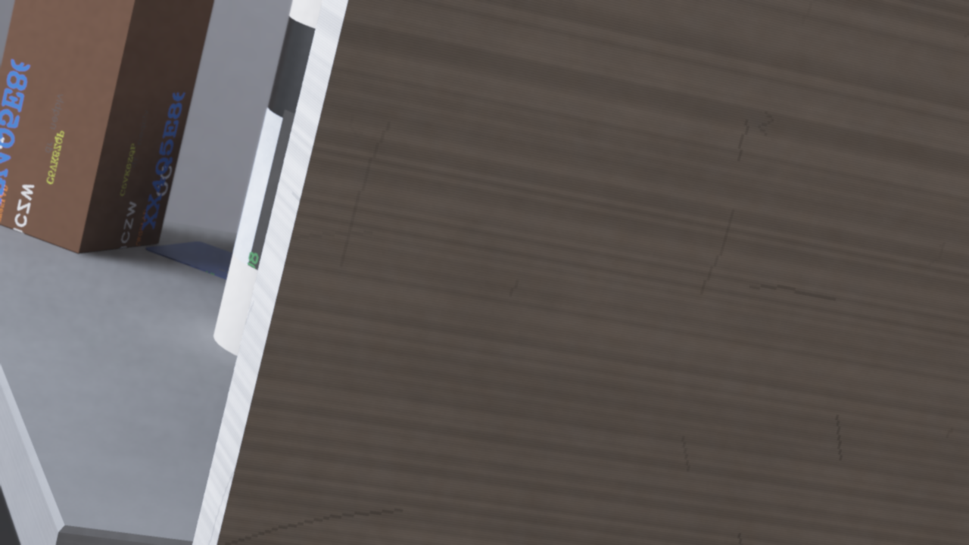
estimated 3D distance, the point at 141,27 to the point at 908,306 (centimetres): 61.5
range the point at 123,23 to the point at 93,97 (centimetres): 4.0
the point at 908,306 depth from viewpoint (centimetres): 59.2
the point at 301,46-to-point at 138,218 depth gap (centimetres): 17.4
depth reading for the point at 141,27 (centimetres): 112.7
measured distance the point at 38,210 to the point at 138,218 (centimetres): 5.6
